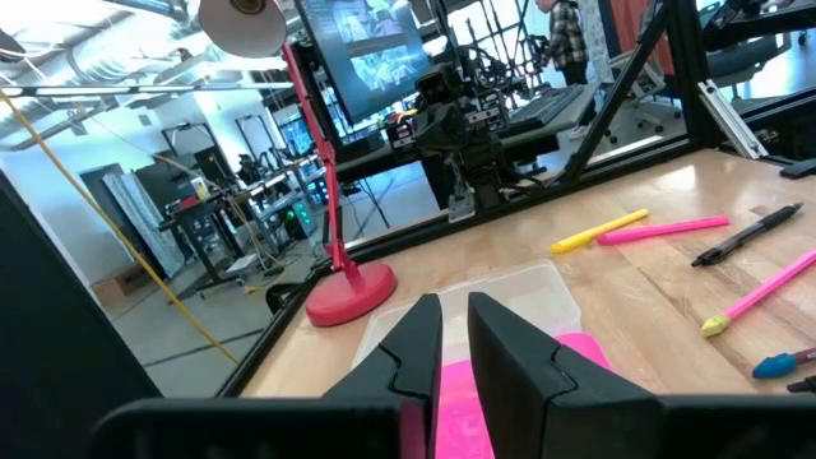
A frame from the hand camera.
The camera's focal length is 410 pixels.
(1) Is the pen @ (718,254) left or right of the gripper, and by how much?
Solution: Approximately 29.1 centimetres right.
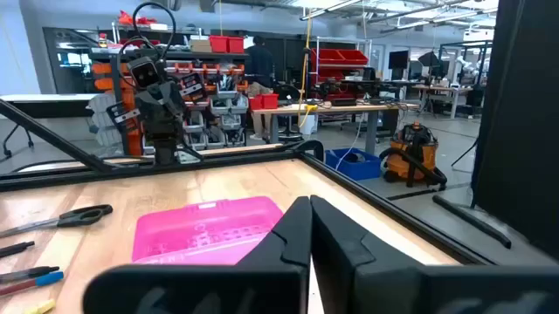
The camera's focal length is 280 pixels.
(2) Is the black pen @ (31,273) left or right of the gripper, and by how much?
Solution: Approximately 31.9 centimetres left.
